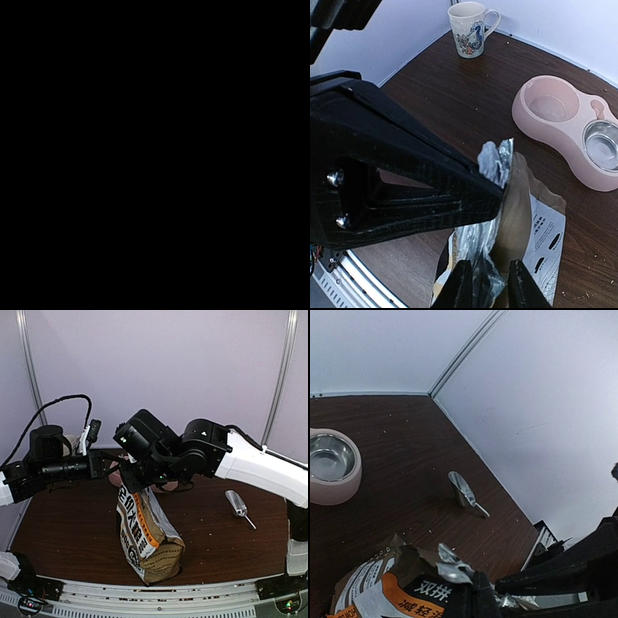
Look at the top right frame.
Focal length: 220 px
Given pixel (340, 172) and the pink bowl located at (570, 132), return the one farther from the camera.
The pink bowl located at (570, 132), I'd say.
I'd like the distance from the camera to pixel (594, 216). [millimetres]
Roughly 351 mm from the viewpoint.
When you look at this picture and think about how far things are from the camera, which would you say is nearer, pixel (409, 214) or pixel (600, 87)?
Pixel (409, 214), I think.
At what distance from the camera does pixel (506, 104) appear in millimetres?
It's 486 mm away.
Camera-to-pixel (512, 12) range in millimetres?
About 553 mm.
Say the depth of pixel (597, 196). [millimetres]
368 mm or so.
